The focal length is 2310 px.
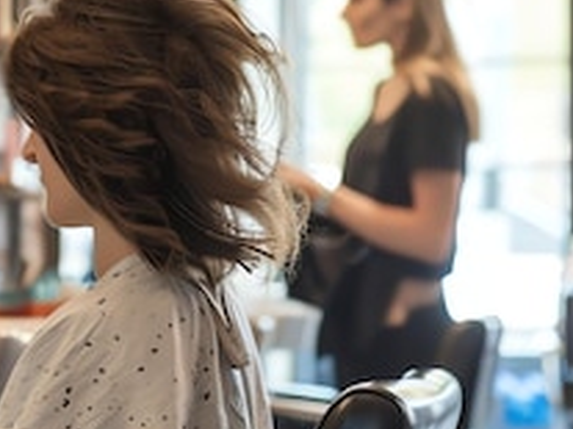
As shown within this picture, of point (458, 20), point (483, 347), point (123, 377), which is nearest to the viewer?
point (123, 377)

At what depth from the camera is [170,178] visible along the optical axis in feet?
7.70

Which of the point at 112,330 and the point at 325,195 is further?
the point at 325,195

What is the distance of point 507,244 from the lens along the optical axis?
10.8 m

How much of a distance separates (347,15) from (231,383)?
182 cm

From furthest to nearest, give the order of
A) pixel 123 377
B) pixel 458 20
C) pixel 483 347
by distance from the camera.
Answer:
pixel 458 20 > pixel 483 347 > pixel 123 377

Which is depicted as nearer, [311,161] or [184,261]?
[184,261]

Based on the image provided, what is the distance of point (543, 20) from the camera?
35.2 ft

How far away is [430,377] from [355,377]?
1.58m

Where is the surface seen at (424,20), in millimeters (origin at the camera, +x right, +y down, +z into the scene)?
(241, -338, 4027)

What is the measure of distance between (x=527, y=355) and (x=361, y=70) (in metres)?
1.57

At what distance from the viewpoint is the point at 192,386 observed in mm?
2298

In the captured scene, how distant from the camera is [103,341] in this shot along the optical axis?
2.28m

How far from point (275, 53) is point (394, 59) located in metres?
1.64

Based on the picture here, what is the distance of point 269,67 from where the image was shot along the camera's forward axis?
7.86ft

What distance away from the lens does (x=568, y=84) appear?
10746mm

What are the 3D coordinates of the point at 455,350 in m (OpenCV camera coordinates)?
(0.27, 0.22, 3.73)

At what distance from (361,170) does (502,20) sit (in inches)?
270

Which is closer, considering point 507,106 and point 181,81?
point 181,81

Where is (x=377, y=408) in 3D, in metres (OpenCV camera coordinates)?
(0.08, 0.18, 2.13)

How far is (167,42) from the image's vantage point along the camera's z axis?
7.61 feet

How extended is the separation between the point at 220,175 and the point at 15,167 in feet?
11.4

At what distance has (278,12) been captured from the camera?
1058 cm
